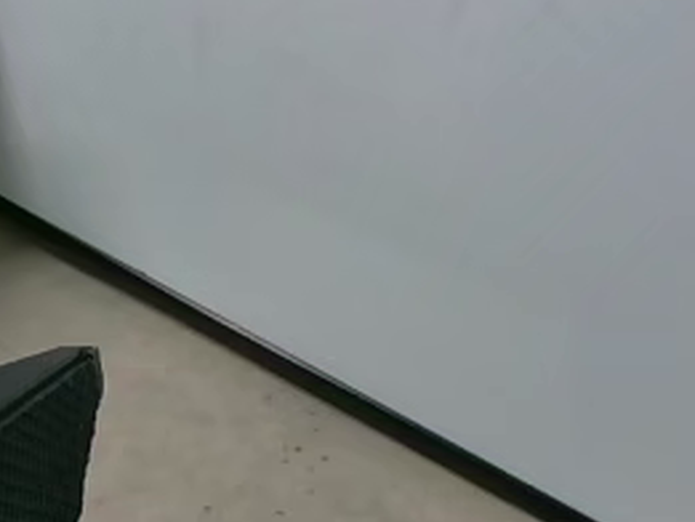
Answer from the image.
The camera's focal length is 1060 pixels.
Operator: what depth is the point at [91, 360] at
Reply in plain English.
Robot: Looking through the camera, the point at [91, 360] is about 3.9 inches away.
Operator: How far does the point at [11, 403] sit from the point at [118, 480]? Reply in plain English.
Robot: A straight line from the point at [118, 480] to the point at [11, 403] would be 5.0 inches long.
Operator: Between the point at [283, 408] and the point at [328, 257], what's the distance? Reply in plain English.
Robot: The straight-line distance between the point at [283, 408] and the point at [328, 257] is 1.4 inches.
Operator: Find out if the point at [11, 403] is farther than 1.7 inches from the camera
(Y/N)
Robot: Y
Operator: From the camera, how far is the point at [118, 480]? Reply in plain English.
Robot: The z-distance from the camera to the point at [118, 480] is 7.9 inches.
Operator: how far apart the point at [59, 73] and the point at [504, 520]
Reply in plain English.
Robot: As the crow flies, the point at [59, 73] to the point at [504, 520] is 5.4 inches.
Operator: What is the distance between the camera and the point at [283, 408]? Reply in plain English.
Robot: The point at [283, 408] sits 8.8 inches from the camera.
